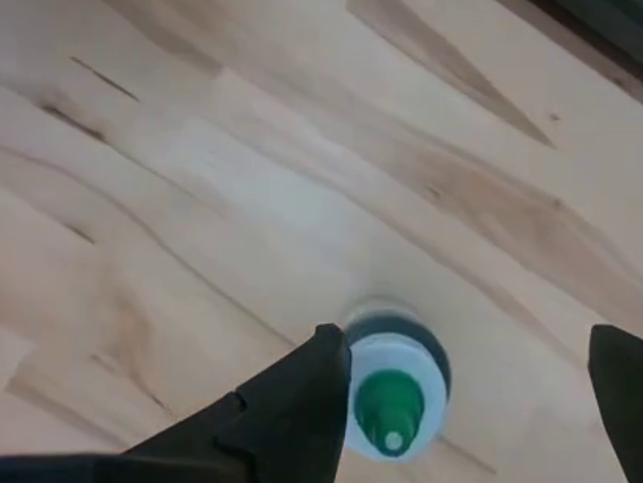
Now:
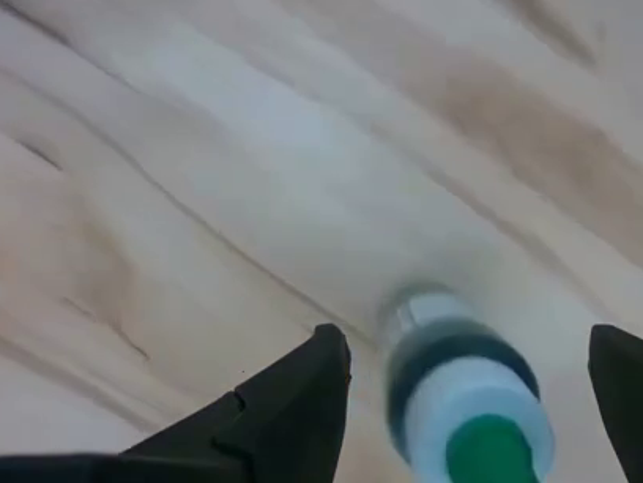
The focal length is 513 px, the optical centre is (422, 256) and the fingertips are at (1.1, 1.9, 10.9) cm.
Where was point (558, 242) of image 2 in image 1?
[522, 293]
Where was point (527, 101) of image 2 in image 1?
[493, 177]
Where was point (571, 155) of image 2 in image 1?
[533, 220]
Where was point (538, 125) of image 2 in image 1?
[503, 196]
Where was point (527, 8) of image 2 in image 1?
[492, 103]
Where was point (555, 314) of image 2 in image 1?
[520, 357]
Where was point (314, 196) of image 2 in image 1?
[307, 259]
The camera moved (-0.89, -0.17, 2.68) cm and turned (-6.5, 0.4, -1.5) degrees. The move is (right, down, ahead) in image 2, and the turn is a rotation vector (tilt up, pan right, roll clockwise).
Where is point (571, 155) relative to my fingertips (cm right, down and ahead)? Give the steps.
In image 1: (533, 220)
Lens distortion: small
Without the rotation = (533, 220) rotated by (6.5, -0.4, 1.5) degrees = (532, 164)
Parallax in x = 532 - 571 = -39 px
Pixels from centre = 532 - 422 = 110 px
Depth = (focal length * move right - pixels from centre * move ahead) / parallax = (513 * (-0.89) - 110 * 2.68) / (-39) = (-456.57 - 294.8) / (-39) = -751.37 / (-39) = 19.3 cm
Right of the camera = (x - centre x) * depth / focal length = (571 - 422) * 19.3 / 513 = 5.6 cm
Down from the camera = (y - centre y) * depth / focal length = (155 - 256) * 19.3 / 513 = -3.8 cm
Offset = (right, down, depth) - fingertips = (5.6, -3.8, 19.3) - (1.1, 1.9, 10.9) = (4.5, -5.7, 8.4) cm
Between the fingers? no
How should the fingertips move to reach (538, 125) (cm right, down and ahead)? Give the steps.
In image 1: (503, 196)
Lens distortion: small
Without the rotation = (503, 196) rotated by (6.5, -0.4, 1.5) degrees = (503, 138)
Parallax in x = 503 - 538 = -35 px
Pixels from centre = 503 - 422 = 81 px
Depth = (focal length * move right - pixels from centre * move ahead) / parallax = (513 * (-0.89) - 81 * 2.68) / (-35) = (-456.57 - 217.08) / (-35) = -673.65 / (-35) = 19.2 cm
Right of the camera = (x - centre x) * depth / focal length = (538 - 422) * 19.2 / 513 = 4.3 cm
Down from the camera = (y - centre y) * depth / focal length = (125 - 256) * 19.2 / 513 = -4.9 cm
Offset = (right, down, depth) - fingertips = (4.3, -4.9, 19.2) - (1.1, 1.9, 10.9) = (3.2, -6.8, 8.3) cm
Between the fingers? no
